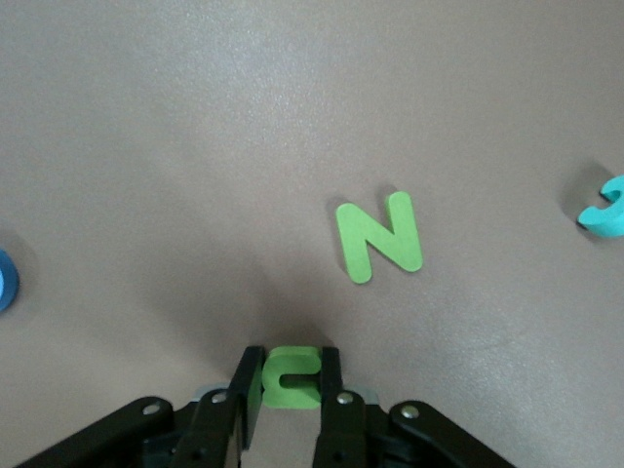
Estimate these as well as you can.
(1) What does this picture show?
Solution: A black robotic gripper holds a green piece above a plain greyish surface, with a green letter N lying ahead and blue and turquoise pieces partly visible at the sides.
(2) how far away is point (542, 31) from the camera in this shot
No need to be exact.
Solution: 147mm.
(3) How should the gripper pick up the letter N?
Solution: Close the jaws gently around one of its strokes and lift it straight up.
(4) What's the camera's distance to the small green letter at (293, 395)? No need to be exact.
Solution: 151mm.
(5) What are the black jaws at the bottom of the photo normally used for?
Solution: Gripping and holding objects
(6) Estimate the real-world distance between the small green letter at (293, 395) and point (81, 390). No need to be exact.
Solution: 90mm.
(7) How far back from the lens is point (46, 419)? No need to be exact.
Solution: 158mm.
